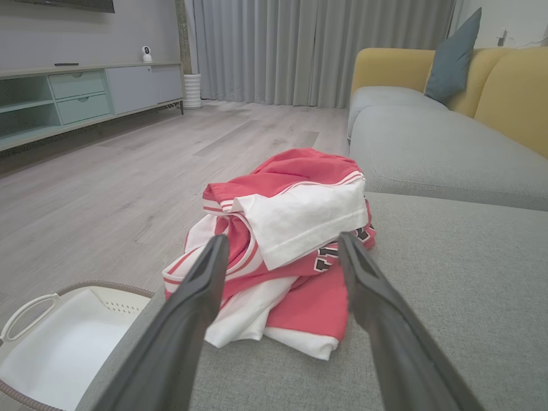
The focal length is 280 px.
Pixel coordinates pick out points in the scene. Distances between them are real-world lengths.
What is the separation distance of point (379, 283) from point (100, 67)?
2.406 metres

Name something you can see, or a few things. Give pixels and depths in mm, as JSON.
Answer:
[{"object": "garment", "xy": [287, 240], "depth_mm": 244}, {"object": "low TV cabinet", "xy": [30, 103], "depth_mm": 1586}]

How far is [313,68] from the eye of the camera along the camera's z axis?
3.535 metres

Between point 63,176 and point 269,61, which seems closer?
point 63,176

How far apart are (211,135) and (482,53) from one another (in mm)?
1847

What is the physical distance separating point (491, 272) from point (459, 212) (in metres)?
0.154

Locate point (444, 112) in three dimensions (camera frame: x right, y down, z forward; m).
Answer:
(0.839, -0.457, 1.348)

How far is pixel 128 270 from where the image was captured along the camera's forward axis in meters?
0.861

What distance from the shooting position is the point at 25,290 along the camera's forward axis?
77.9 centimetres

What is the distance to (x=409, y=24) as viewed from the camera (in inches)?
122.19

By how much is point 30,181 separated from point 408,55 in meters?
2.927

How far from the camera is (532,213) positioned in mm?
429

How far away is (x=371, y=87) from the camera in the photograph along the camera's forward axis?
2528 millimetres

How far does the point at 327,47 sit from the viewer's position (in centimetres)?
340.1

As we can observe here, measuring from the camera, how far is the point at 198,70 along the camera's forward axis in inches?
152.49

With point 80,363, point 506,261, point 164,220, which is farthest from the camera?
point 164,220

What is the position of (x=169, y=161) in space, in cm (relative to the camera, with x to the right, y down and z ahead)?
(-63.8, -26.9, 172.6)

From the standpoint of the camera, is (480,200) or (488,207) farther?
(480,200)
